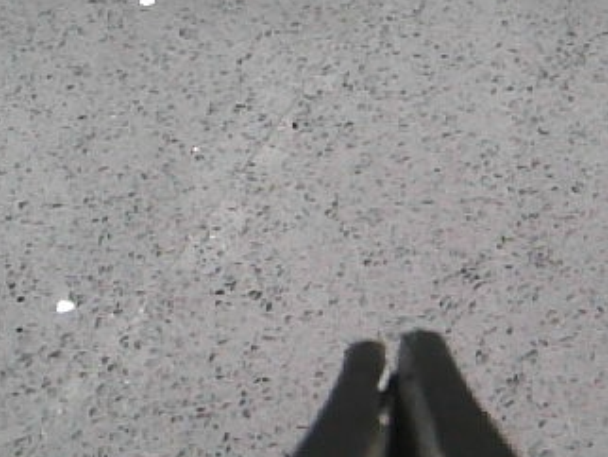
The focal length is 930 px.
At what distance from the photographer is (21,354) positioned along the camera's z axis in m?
0.280

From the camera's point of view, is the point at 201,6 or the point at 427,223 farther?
the point at 201,6

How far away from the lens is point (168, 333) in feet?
0.911

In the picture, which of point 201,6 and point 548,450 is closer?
point 548,450

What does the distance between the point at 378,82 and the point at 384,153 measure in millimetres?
33

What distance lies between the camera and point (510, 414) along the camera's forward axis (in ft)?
0.817

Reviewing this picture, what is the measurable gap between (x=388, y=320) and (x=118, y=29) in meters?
0.163

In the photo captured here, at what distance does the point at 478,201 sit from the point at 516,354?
0.054m

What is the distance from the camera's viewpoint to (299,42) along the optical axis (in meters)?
0.341

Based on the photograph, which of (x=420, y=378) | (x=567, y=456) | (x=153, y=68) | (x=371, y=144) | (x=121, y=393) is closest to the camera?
(x=420, y=378)

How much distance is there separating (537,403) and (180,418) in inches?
3.79

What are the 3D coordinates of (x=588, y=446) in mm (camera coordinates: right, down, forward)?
(74, 56, 241)

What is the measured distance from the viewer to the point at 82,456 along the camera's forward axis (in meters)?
0.260

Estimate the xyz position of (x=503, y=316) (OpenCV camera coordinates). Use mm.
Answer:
(57, 25, 266)

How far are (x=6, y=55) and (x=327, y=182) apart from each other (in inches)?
5.43

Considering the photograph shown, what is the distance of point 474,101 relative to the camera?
12.36 inches

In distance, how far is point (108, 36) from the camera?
0.355 metres

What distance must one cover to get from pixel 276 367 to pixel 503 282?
0.070 meters

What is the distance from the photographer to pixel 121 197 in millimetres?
309

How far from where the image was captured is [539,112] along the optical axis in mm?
308

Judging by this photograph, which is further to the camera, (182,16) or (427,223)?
(182,16)

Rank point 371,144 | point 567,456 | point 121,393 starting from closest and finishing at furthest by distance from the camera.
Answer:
point 567,456 → point 121,393 → point 371,144

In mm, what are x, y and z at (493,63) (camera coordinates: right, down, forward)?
(67, -59, 323)
